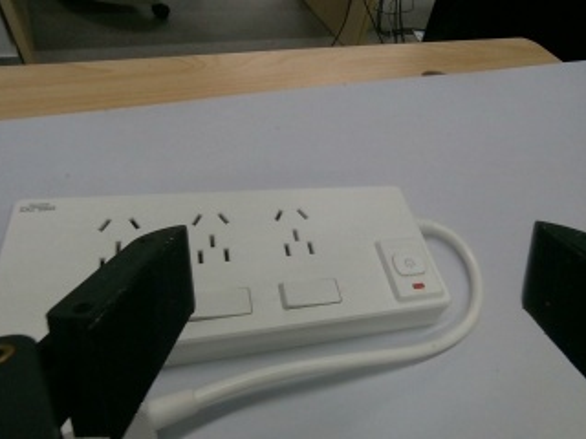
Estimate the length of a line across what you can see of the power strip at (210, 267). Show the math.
Actual size ≈ 8.6 cm
Edge pixels: (208, 194), (214, 357)
Apparent size = √((214 − 208)² + (357 − 194)²) = 163 px
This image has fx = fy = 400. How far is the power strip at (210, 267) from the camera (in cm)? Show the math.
Depth = focal length × actual size ÷ apparent size = 400 × 8.6 ÷ 163 = 21.1 cm
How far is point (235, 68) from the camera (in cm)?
38.3
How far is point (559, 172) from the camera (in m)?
0.35
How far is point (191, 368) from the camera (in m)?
0.19
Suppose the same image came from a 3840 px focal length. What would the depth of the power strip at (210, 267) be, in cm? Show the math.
Depth = focal length × actual size ÷ apparent size = 3840 × 8.6 ÷ 163 = 202.6 cm
